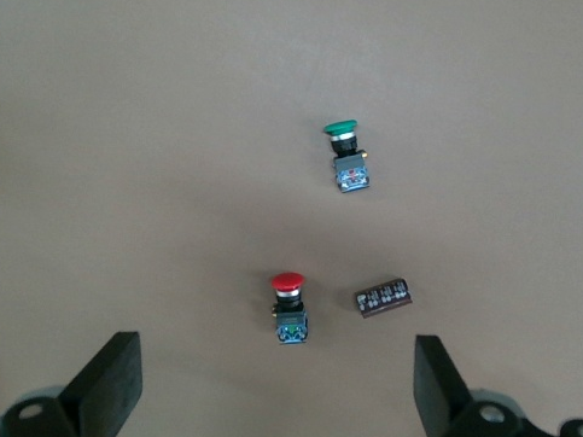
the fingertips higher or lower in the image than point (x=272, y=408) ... higher
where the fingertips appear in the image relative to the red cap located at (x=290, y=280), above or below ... below
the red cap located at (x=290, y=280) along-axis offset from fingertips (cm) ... 37
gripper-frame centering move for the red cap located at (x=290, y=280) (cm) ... 1 left, 11 down
